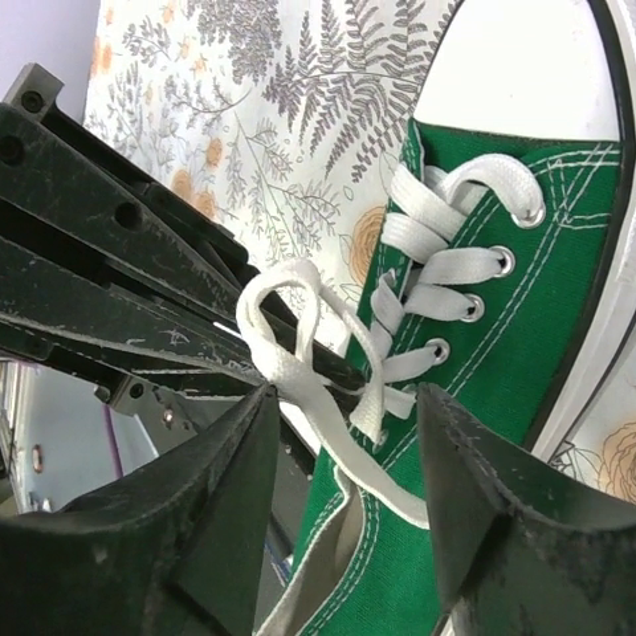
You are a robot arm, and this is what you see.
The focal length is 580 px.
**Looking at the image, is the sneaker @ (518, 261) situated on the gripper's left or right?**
right

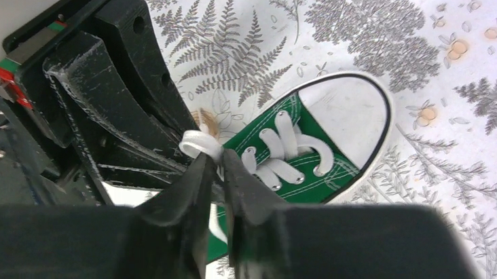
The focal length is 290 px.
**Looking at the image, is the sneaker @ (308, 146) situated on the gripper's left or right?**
right

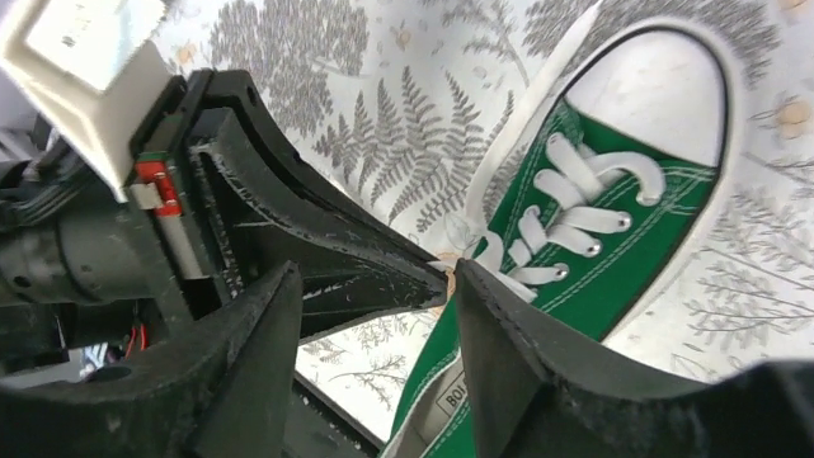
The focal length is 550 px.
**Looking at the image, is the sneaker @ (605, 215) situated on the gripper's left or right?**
right

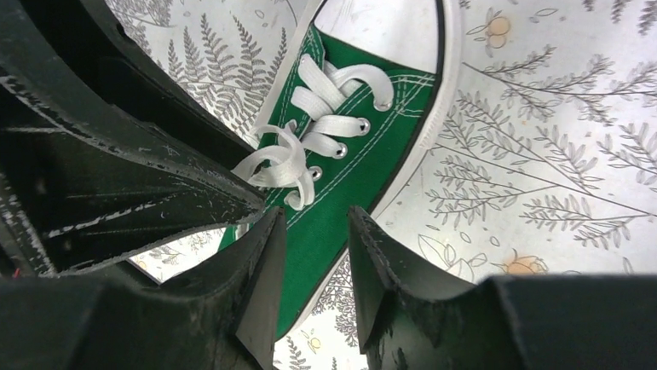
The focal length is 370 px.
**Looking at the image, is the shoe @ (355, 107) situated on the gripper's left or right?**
right

